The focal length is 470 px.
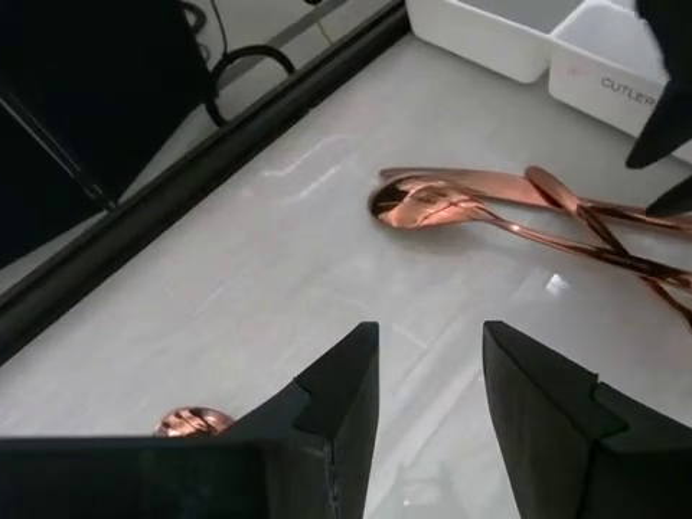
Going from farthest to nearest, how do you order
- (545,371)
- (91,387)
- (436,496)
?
(91,387) → (436,496) → (545,371)

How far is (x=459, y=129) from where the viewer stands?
306mm

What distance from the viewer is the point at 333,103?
0.334 metres

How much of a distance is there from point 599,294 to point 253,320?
0.183m

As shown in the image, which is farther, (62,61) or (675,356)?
(62,61)

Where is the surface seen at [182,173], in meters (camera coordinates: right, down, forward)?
(-0.098, -0.052, 0.296)

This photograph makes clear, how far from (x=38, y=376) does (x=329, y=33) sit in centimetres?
172.3

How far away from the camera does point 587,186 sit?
0.268 meters

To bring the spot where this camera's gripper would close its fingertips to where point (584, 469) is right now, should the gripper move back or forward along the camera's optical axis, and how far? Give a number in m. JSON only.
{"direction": "back", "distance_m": 0.048}

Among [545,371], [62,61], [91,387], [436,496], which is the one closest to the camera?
[545,371]

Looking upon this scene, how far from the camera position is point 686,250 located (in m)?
0.238

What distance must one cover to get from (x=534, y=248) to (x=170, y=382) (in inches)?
8.03

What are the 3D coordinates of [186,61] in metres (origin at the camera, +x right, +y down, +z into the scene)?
(-0.484, -0.610, 1.494)

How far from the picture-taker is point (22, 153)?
3.873 feet

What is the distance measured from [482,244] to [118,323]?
0.668 feet

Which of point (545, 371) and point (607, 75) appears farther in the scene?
point (607, 75)

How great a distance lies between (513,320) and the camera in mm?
232

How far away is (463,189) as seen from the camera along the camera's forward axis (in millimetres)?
274

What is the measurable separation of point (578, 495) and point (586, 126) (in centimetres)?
29.0

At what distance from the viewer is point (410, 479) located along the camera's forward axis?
201mm

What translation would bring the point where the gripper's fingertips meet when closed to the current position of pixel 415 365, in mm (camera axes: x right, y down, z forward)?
(13, 32, 120)

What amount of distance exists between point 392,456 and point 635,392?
0.385 ft

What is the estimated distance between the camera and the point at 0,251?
51.03 inches

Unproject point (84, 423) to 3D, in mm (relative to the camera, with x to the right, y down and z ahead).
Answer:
(-125, 79, 237)

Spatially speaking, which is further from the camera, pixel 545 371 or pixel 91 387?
pixel 91 387

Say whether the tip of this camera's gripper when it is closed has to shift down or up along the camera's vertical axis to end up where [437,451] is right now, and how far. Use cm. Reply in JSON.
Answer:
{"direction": "down", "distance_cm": 6.6}

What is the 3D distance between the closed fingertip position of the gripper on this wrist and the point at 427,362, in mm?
125
